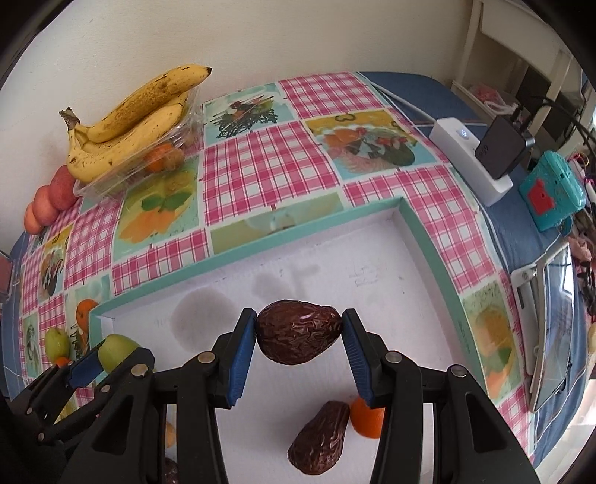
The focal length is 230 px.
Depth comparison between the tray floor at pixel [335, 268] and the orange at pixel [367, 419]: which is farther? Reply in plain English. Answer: Between the tray floor at pixel [335, 268] and the orange at pixel [367, 419], the object deeper in the scene is the tray floor.
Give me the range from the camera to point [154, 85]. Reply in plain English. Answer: In camera coordinates, point [154, 85] has a depth of 162 millimetres.
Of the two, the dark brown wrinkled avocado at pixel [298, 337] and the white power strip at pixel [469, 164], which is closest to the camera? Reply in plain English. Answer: In the comparison between the dark brown wrinkled avocado at pixel [298, 337] and the white power strip at pixel [469, 164], the closer to the camera is the dark brown wrinkled avocado.
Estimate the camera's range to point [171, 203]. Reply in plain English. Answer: Point [171, 203] is at a depth of 207 millimetres.
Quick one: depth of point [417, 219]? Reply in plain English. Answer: The distance from the camera to point [417, 219] is 149 millimetres.
